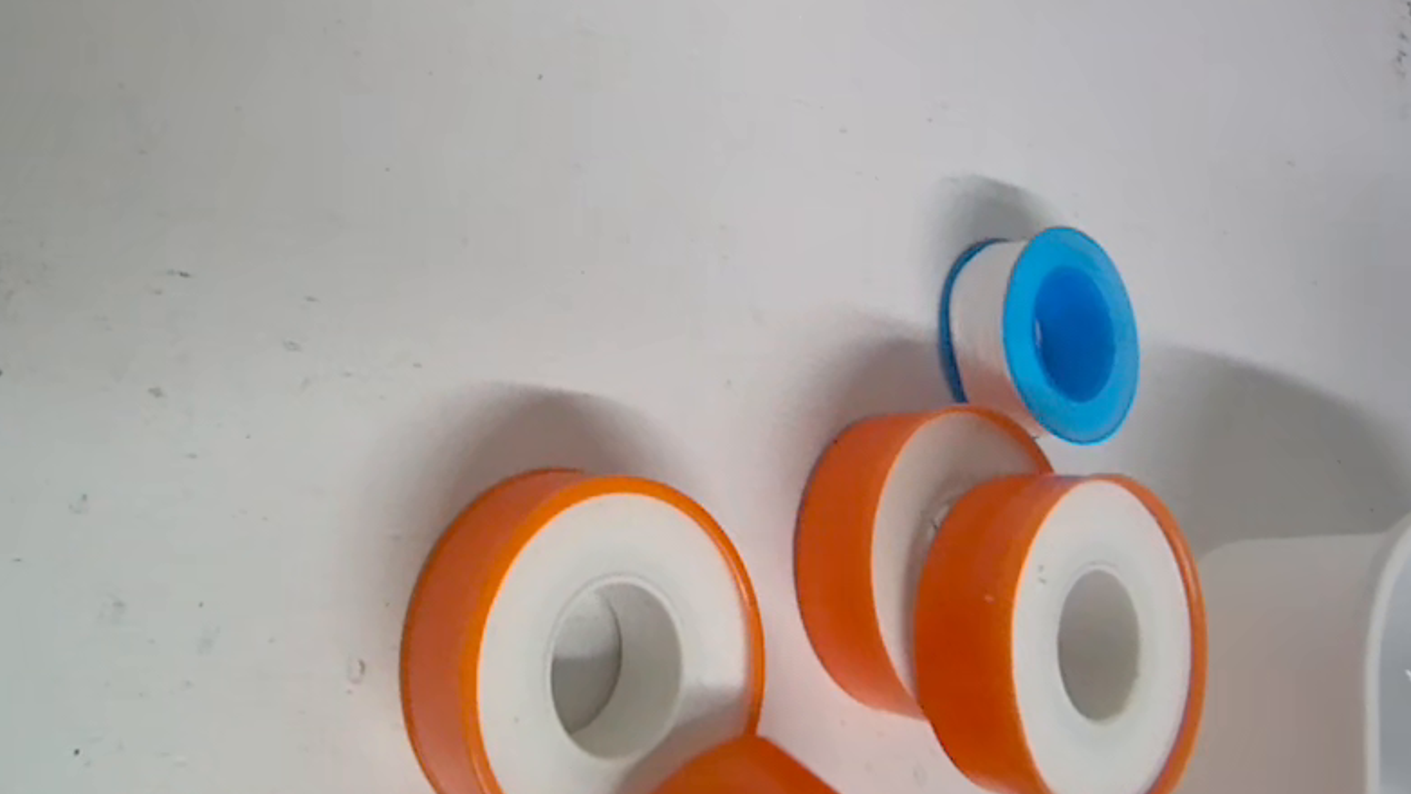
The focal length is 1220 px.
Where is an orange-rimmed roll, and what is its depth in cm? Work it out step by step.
Location: (616, 706)
Opposite edges: (425, 775), (717, 525)
Span in pixels = sqrt((717 - 425)**2 + (775 - 525)**2) = 384 px
Real span ~ 7.3 cm
Distance from the camera = focal length * real span / span in pixels = 1220 * 7.3 / 384 = 23.2 cm
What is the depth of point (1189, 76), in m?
0.406
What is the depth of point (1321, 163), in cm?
44.3
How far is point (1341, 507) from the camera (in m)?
0.416
